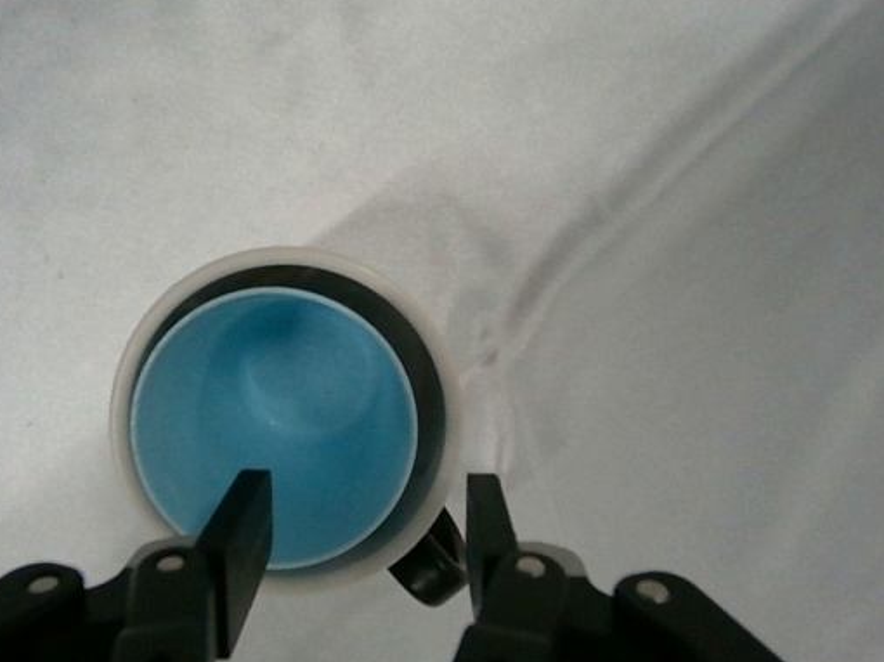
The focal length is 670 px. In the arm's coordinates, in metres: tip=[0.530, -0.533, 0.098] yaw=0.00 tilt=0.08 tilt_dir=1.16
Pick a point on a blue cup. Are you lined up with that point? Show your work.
Blue cup: pixel (273, 404)
Spot straight below the gripper: (369, 499)
Gap right in the picture ~ -0.037 m
Gap up in the picture ~ 0.014 m
Picture right, in the arm's axes = (cos(yaw), sin(yaw)) = (cos(0.00), sin(0.00)) = (1.000, 0.000)
Picture up, in the arm's axes = (-sin(yaw), cos(yaw)) = (0.000, 1.000)
Move = gap right * picture right + gap up * picture up = -0.037 * (1.000, 0.000) + 0.014 * (0.000, 1.000) = (-0.037, 0.014) m
New position = tip + move = (0.530, -0.533) + (-0.037, 0.014) = (0.493, -0.519) m
Length of the move = sqrt((-0.037)**2 + 0.014**2) = 0.040 m
Lined up (within 0.02 m)? 0.040 >= 0.02, so no
